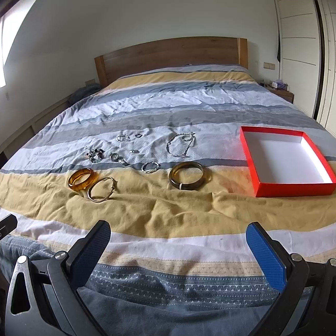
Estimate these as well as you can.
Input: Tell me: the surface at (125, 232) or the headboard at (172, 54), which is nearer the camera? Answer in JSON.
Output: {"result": "surface at (125, 232)"}
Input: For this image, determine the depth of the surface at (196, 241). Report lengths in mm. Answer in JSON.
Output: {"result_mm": 208}
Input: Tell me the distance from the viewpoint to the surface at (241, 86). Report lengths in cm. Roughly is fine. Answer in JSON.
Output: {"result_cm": 99}
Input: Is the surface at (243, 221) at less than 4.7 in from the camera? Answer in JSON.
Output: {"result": false}
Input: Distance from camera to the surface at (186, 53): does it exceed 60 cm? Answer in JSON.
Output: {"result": true}
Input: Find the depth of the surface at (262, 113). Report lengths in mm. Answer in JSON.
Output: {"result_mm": 516}
